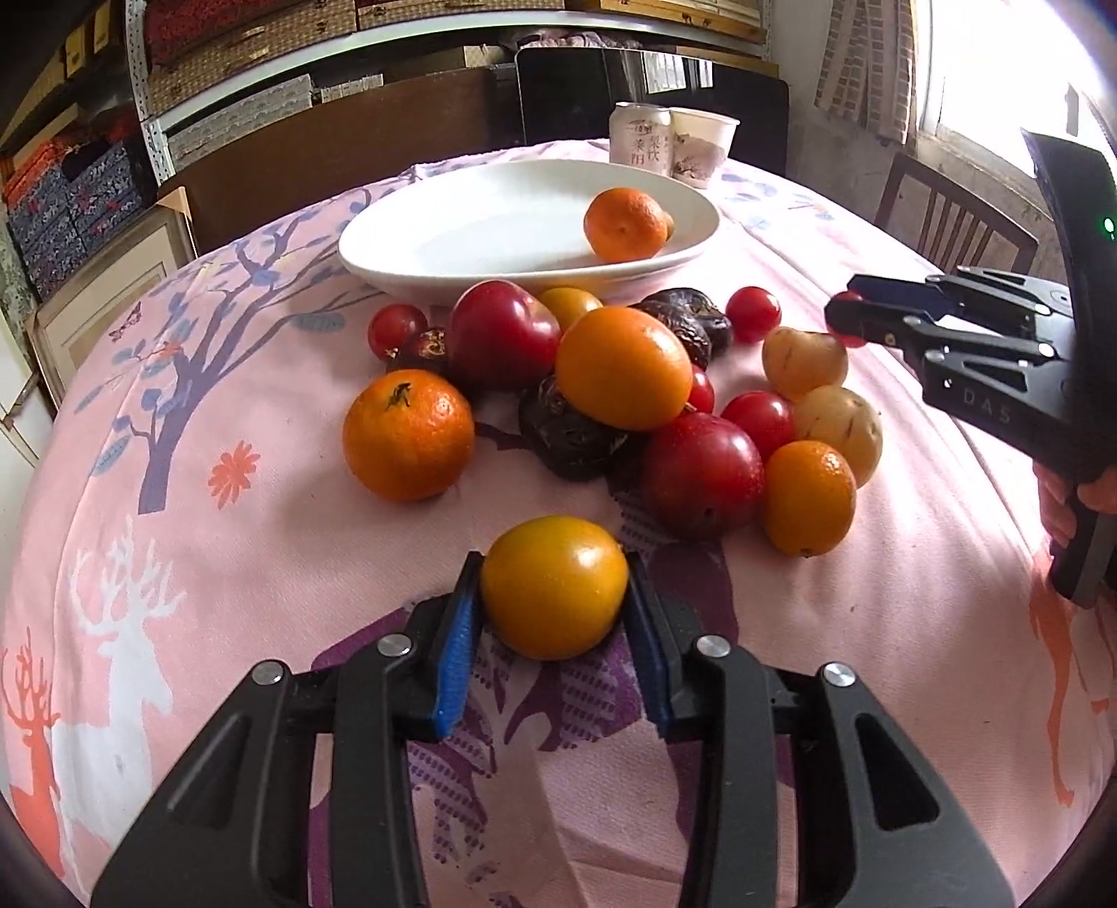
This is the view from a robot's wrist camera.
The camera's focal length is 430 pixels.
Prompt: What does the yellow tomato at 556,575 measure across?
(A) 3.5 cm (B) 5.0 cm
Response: A

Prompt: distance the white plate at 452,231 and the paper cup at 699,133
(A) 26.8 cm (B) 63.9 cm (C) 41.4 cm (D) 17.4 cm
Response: A

